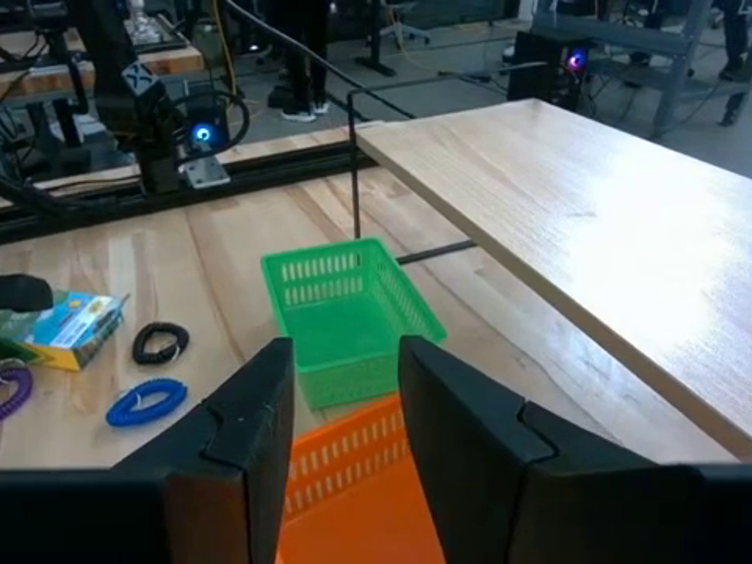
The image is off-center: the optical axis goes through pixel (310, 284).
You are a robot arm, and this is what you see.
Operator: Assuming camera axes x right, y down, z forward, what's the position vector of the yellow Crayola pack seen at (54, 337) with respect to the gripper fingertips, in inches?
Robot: (-8.8, 1.2, 12.6)
